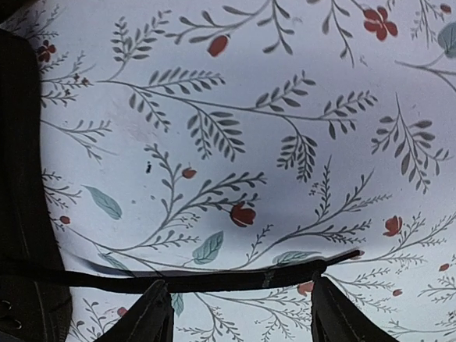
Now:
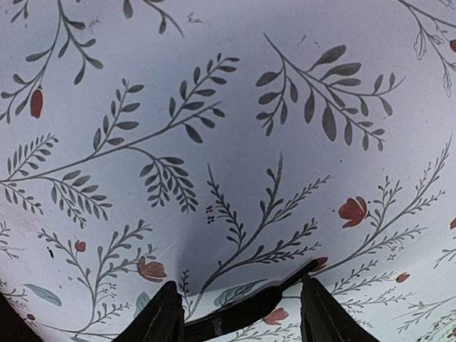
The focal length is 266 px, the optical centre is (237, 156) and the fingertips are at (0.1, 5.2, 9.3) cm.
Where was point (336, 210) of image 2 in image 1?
[385, 220]
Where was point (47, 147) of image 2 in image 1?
[209, 83]
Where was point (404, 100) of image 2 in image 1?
[448, 170]
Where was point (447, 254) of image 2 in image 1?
[429, 290]
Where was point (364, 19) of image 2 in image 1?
[447, 111]
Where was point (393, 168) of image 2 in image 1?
[425, 208]
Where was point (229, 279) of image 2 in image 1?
[295, 243]
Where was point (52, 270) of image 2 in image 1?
[136, 184]
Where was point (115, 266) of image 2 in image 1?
[211, 201]
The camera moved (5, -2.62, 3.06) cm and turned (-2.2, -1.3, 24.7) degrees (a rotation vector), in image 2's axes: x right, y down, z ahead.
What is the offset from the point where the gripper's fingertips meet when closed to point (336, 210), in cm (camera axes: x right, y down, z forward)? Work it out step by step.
In image 1: (385, 220)
Lens distortion: noticeable, but triangulation still works here
Without the rotation = (385, 220) rotated by (2.2, 1.3, -24.7) degrees = (404, 141)
Shift in y = 141 − 210 = -69 px
Pixels from centre = 141 − 156 = -15 px
Depth = (focal length × move down − pixels from centre × move ahead) / shift = (266 × (-2.62) − (-15) × 3.06) / (-69) = (-696.92 − (-45.9)) / (-69) = -651.02 / (-69) = 9.4 cm
Right of the camera ≈ 3.7 cm
Down from the camera ≈ 2.0 cm
From the fingertips = (right, down, depth) − fingertips = (3.7, 2.0, 9.4) − (0.1, 5.2, 9.3) = (3.6, -3.2, 0.1) cm
Between the fingers? no
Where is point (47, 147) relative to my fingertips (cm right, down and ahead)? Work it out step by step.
In image 1: (209, 83)
Lens distortion: too large to triangulate
Estimated depth ≈ 8.5 cm
Right of the camera ≈ -7.4 cm
Down from the camera ≈ -0.3 cm
From the fingertips = (right, down, depth) − fingertips = (-7.4, -0.3, 8.5) − (0.1, 5.2, 9.3) = (-7.5, -5.5, -0.8) cm
Between the fingers? no
